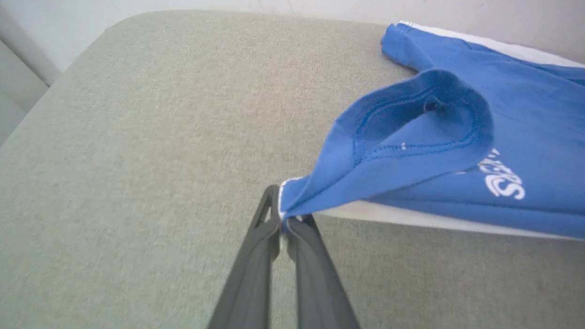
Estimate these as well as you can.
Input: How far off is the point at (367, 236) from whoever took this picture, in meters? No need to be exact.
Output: 0.17m
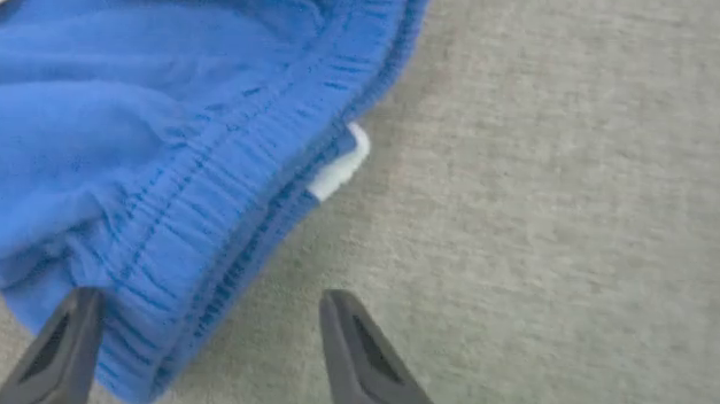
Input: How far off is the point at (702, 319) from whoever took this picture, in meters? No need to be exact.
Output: 0.14m
